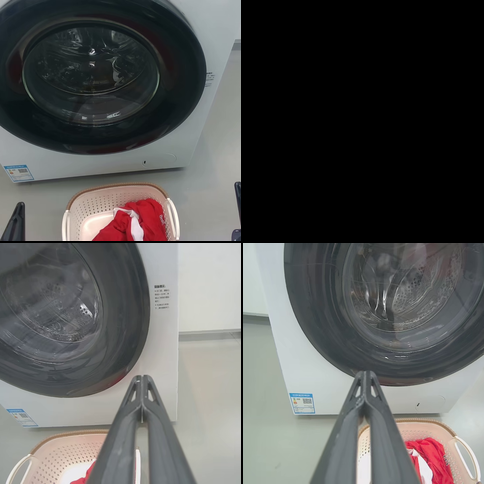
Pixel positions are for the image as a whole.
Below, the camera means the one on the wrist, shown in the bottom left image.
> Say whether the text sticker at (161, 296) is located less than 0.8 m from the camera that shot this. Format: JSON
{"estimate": true}
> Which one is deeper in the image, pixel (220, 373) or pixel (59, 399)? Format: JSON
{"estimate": "pixel (220, 373)"}
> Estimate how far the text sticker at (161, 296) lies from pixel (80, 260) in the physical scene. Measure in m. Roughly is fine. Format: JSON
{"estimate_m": 0.18}
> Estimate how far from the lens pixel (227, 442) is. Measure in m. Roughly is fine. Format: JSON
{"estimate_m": 0.49}
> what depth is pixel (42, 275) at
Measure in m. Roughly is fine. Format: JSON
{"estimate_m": 0.41}
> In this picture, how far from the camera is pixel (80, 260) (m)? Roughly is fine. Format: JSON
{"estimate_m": 0.35}
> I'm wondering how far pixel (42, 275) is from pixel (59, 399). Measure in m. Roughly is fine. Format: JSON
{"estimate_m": 0.36}
